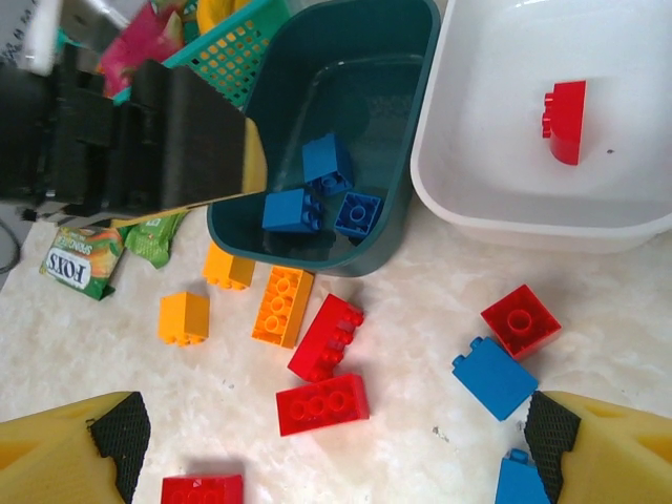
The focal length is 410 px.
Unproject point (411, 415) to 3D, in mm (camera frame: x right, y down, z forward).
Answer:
(52, 110, 286)

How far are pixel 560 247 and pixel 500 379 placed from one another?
0.097m

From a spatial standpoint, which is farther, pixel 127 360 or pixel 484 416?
pixel 127 360

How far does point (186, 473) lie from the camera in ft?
1.138

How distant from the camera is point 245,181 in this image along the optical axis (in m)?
0.186

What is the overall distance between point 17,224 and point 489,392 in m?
0.694

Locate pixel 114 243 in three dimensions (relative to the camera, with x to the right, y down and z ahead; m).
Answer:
(-0.248, -0.015, 0.460)

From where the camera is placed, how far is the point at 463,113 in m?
0.336

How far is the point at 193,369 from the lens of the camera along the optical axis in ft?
1.245

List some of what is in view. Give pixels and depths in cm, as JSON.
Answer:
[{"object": "pale marbled tabletop", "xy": [420, 379], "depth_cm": 29.2}, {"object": "white plastic tray", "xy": [494, 116], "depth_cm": 33.0}]

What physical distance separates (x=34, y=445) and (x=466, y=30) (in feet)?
1.210

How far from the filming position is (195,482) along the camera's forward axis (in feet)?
1.032

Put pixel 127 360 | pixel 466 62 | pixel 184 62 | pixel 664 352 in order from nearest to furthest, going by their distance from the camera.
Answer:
1. pixel 664 352
2. pixel 466 62
3. pixel 184 62
4. pixel 127 360

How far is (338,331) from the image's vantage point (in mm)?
302

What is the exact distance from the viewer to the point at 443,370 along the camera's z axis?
0.942 ft

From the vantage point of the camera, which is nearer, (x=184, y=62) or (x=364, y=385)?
(x=364, y=385)

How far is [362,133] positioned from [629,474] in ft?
1.158

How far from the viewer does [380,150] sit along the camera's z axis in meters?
0.367
